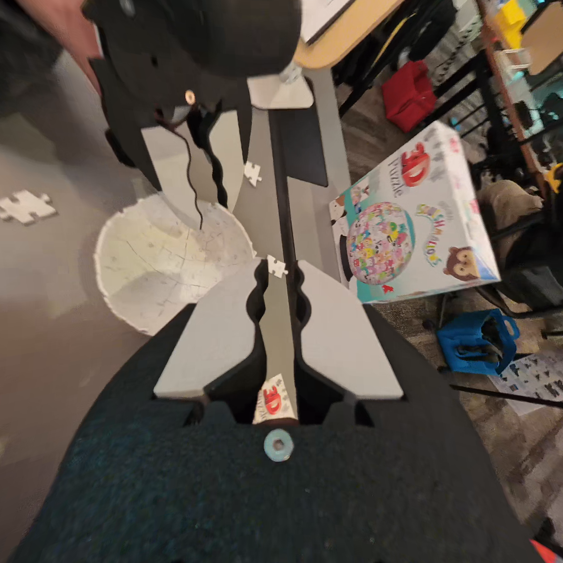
**Question:** Tell me which of pixel (469,299) and pixel (540,139) is more distant from the lens.
**Answer:** pixel (469,299)

**Question:** Of the two, pixel (132,97) and pixel (483,418), which one is farther back?
**Answer:** pixel (483,418)

**Question:** How far off is pixel (312,245) from whoever took this picture in mm? Digits only.
**Answer:** 394

**Question:** distance pixel (312,245) and pixel (132,97)
(in mm) Digits only.
**Answer:** 296

**Question:** Pick the nearer of pixel (516,279) and pixel (386,244).
**Answer:** pixel (386,244)

**Question:** I want to know how far pixel (386,244) is from pixel (516,279). (in mm) Digits only.
**Answer:** 1312

